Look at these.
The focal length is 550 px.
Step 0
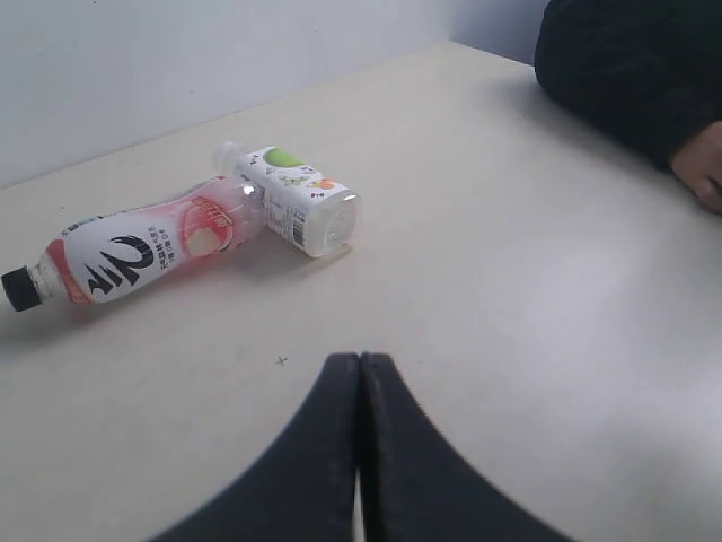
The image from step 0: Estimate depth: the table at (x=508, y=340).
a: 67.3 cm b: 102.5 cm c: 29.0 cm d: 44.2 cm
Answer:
d
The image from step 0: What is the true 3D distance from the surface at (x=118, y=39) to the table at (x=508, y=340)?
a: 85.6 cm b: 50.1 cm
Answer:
b
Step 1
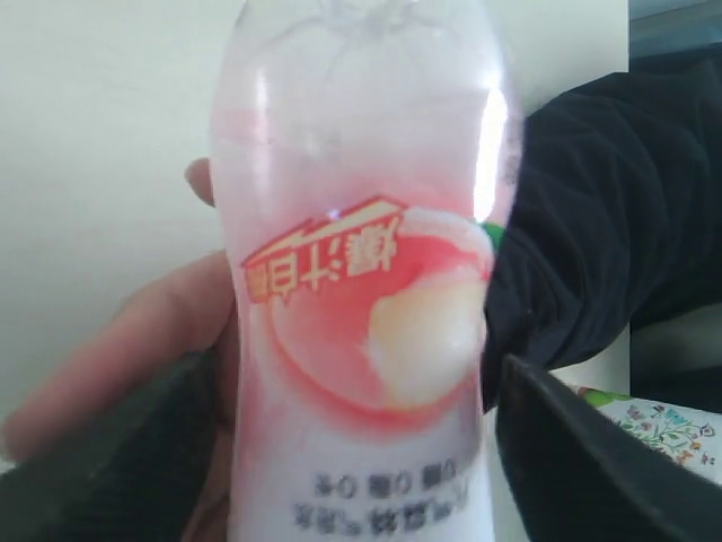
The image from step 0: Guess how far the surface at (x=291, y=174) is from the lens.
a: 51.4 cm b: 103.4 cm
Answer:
a
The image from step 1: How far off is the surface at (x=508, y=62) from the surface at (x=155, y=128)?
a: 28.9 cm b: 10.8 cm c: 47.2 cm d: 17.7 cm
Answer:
a
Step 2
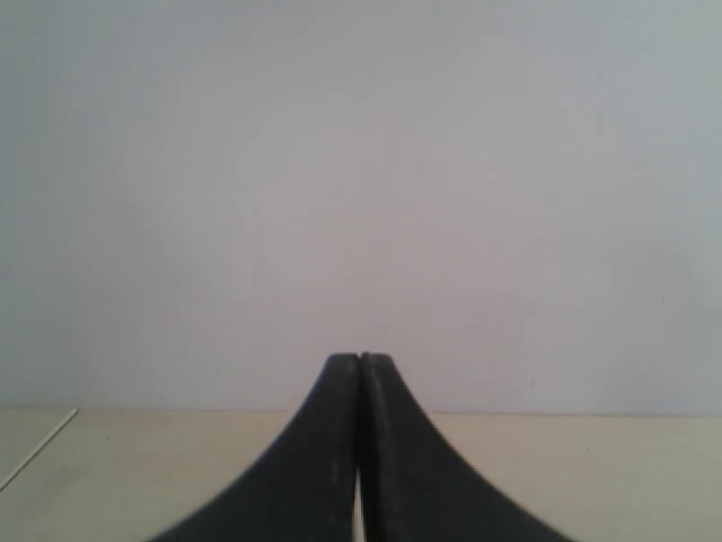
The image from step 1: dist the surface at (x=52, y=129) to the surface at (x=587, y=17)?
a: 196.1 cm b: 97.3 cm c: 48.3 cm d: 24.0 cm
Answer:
c
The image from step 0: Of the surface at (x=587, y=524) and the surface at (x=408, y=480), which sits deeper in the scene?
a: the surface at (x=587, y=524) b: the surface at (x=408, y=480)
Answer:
a
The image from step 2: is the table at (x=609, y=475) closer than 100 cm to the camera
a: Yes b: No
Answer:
a
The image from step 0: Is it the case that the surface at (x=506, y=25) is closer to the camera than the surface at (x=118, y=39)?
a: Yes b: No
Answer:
b
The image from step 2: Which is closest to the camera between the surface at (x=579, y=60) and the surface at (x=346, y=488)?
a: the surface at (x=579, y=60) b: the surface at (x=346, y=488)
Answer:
b
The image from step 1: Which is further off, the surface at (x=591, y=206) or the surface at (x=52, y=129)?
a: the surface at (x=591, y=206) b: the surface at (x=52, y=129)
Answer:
a
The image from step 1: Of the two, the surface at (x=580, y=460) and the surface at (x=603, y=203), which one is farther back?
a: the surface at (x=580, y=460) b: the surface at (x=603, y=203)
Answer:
b
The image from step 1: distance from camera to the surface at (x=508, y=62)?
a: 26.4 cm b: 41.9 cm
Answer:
b
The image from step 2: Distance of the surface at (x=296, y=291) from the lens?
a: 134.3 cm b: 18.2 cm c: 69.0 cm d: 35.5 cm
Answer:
c
